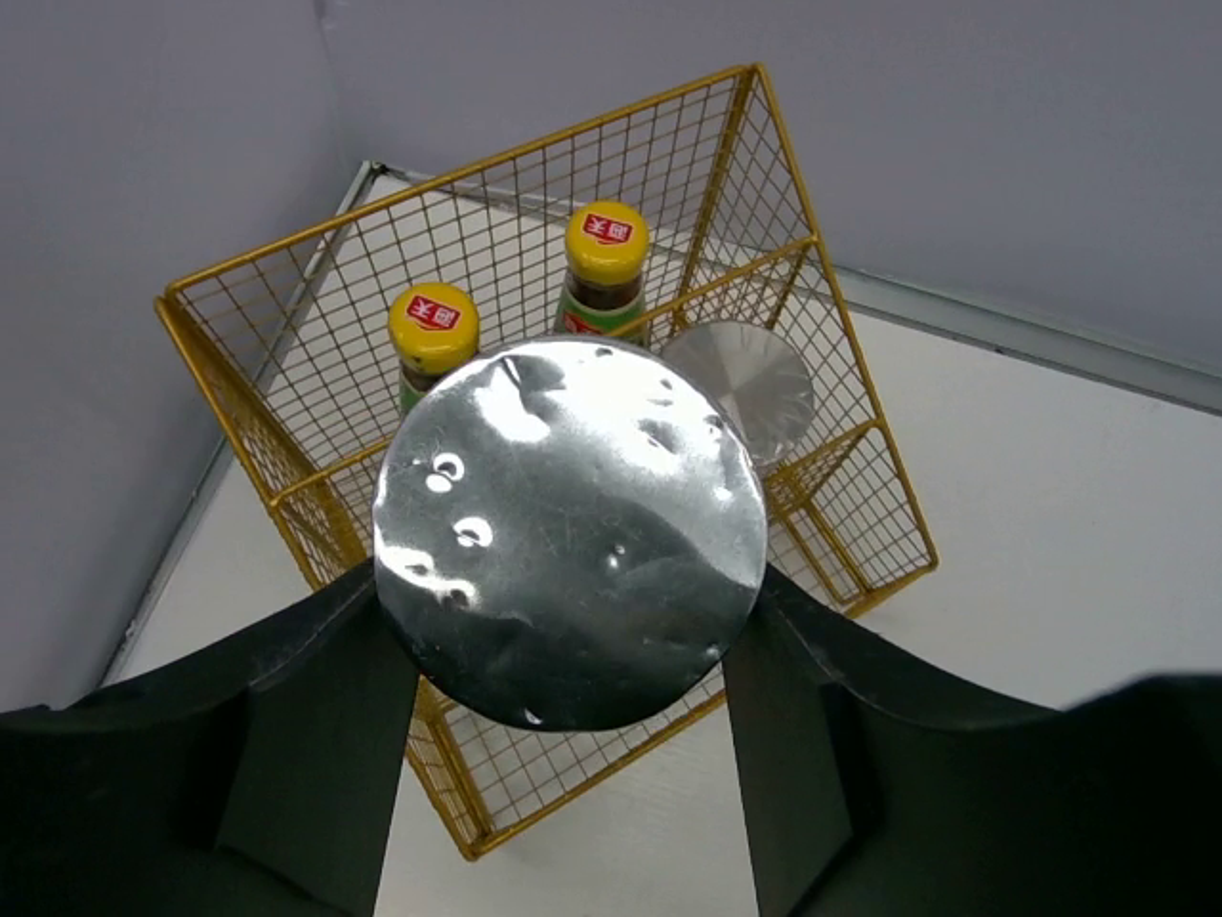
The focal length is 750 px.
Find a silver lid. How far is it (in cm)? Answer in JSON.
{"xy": [569, 532], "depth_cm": 10.7}
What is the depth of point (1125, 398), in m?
0.539
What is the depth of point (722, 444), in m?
0.109
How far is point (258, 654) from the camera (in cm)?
8.7
